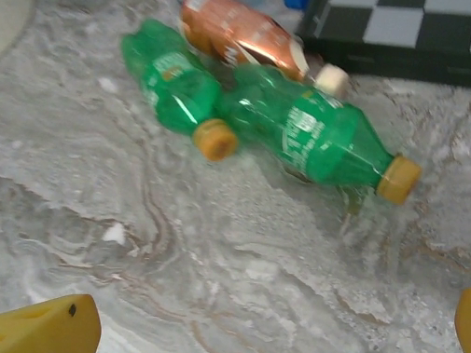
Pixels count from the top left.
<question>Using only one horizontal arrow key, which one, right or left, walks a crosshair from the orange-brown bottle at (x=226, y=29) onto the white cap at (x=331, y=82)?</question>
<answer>right</answer>
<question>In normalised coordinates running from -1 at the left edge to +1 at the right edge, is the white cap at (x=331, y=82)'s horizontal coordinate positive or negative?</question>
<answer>positive</answer>
